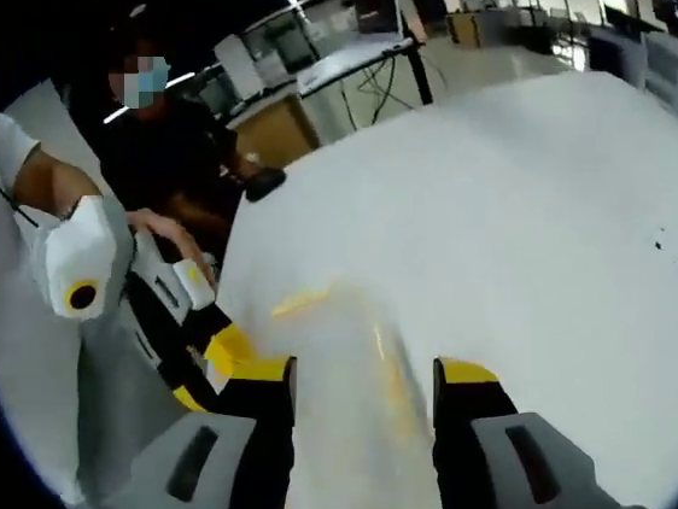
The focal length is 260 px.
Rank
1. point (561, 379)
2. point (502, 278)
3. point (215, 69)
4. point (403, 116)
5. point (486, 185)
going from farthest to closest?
point (215, 69), point (403, 116), point (486, 185), point (502, 278), point (561, 379)

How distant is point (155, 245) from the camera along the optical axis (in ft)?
0.434

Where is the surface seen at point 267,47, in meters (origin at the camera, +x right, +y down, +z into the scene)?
(-1.519, -4.011, 3.647)

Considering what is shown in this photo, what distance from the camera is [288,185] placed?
0.494 meters

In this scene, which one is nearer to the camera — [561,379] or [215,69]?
[561,379]

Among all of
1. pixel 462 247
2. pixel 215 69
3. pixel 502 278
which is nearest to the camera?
pixel 502 278

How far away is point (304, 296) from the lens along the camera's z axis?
30.1 cm

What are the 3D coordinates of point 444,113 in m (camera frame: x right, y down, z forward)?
(0.205, -0.281, 0.422)

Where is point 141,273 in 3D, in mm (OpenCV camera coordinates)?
(-132, 13, 133)

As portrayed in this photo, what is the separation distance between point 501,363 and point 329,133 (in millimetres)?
2325

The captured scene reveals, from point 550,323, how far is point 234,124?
210.7 centimetres

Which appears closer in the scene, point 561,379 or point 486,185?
point 561,379

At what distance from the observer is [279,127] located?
5.701 ft

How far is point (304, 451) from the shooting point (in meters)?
0.187

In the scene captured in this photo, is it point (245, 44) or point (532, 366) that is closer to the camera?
point (532, 366)

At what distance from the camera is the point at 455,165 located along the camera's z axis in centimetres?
32.1

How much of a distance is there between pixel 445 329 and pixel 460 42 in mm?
5451

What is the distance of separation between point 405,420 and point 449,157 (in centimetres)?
34.6

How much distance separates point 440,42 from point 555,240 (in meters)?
5.847

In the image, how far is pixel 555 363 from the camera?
0.138m

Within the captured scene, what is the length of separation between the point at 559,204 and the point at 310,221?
1.130 ft

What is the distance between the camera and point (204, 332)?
134 millimetres

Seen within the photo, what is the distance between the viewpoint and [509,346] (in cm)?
16.9
